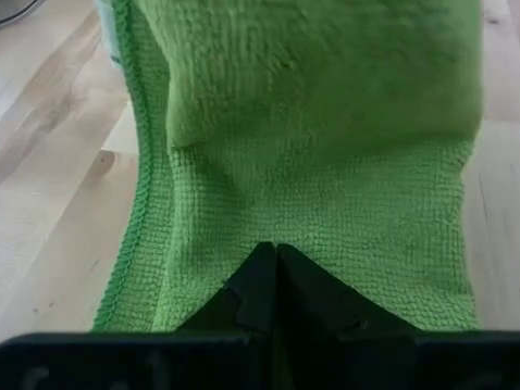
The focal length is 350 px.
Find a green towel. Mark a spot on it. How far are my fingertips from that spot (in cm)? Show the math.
Where the fingertips would meet: at (276, 259), depth: about 11.0 cm
Green towel: at (307, 97), depth: about 10.0 cm
Forward = object depth - fingertip depth = 10.0 - 11.0 = -1.0 cm
Right of the fingertips: about 0.8 cm
Down from the fingertips: about -4.8 cm
Distance = sqrt(forward^2 + right^2 + down^2) = sqrt((-1.0)^2 + 0.8^2 + (-4.8)^2) = 5.0 cm
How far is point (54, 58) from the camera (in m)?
0.179
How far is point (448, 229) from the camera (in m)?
0.104
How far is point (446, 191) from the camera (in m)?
0.109
